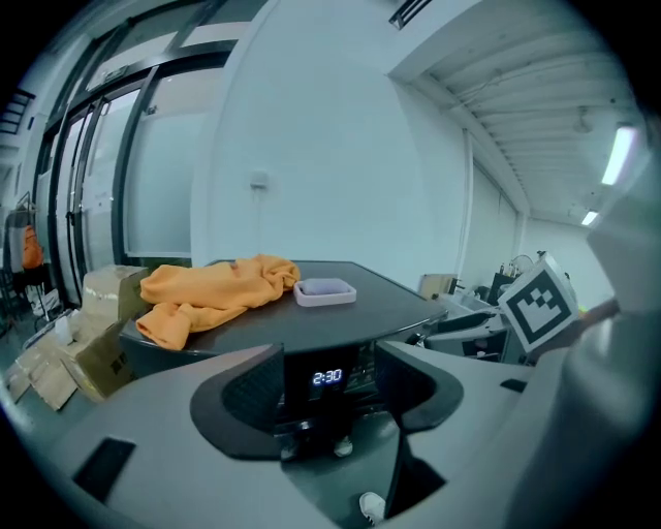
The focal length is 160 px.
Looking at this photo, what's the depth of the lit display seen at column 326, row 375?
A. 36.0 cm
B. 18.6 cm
B. 18.6 cm
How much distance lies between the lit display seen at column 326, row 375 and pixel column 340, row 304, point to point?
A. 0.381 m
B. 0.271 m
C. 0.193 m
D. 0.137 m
D. 0.137 m
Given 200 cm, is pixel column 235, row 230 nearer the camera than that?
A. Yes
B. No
A. Yes
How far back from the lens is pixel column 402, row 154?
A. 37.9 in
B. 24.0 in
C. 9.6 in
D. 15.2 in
A. 37.9 in
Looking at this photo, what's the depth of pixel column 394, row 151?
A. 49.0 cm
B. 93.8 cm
B. 93.8 cm
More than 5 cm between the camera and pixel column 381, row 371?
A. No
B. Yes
B. Yes
